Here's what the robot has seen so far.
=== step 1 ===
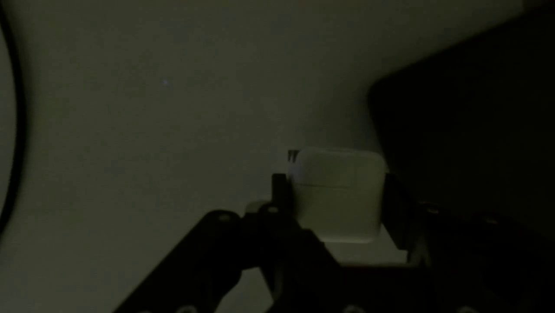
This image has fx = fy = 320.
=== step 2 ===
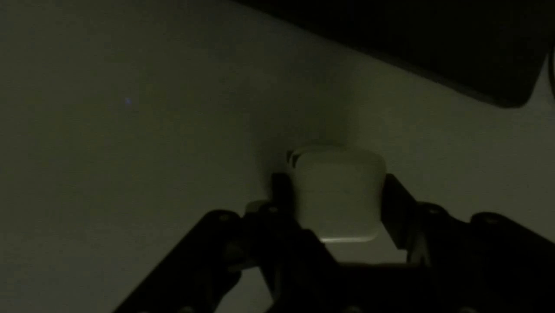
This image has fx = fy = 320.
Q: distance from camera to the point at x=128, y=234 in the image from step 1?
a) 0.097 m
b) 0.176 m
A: b
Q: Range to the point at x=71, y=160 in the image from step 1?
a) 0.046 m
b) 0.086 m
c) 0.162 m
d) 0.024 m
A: c
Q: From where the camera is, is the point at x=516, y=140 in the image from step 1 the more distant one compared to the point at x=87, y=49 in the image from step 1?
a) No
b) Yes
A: b
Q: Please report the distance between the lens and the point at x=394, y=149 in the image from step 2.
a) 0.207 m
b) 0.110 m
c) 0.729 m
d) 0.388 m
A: a
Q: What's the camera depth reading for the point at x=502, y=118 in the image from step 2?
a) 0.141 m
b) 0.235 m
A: b
